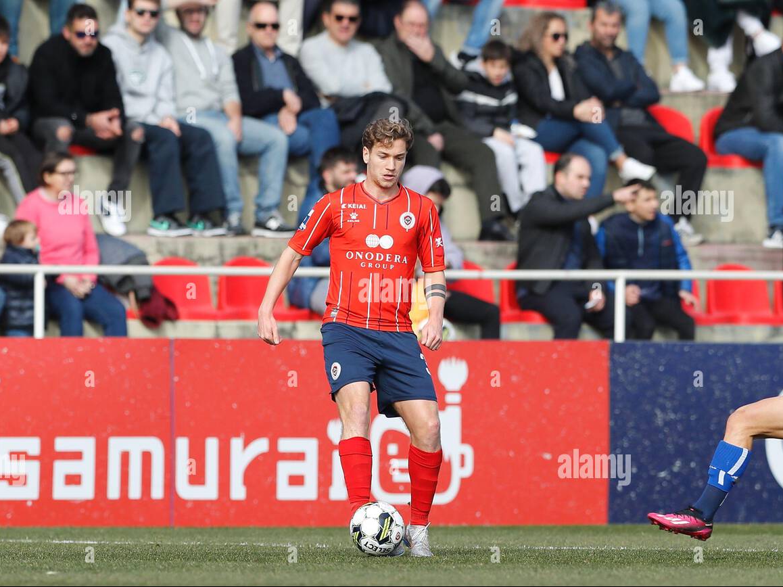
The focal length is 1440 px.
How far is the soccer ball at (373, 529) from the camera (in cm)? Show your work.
Edges: (349, 529), (405, 529)
Real size ≈ 25.2 cm
Apparent size = 405 − 349 = 56 px
Distance = focal length × real size / apparent size = 1440 × 25.2 / 56 = 648.0 cm
